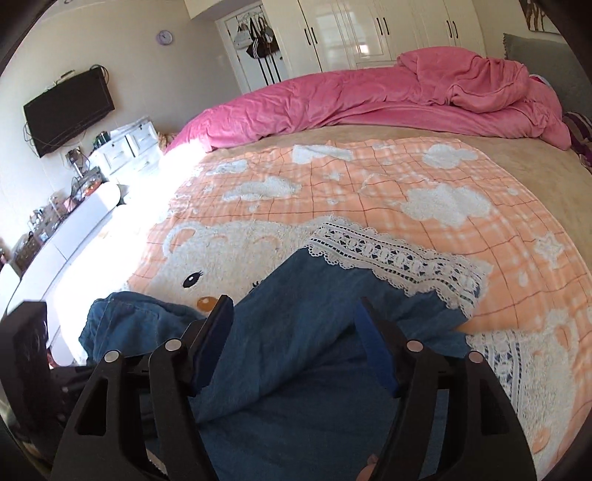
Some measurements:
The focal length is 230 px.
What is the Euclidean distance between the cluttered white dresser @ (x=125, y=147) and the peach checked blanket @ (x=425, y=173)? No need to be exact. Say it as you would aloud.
One hundred seventy-seven centimetres
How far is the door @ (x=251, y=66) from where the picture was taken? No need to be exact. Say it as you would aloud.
Two hundred fifty-four centimetres
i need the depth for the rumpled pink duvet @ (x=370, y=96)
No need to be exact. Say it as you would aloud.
Fifty-eight centimetres
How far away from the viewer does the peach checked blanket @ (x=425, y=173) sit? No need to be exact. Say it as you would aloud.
Thirty-four centimetres
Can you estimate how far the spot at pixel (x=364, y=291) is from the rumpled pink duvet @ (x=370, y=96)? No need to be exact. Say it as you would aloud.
Sixty-seven centimetres
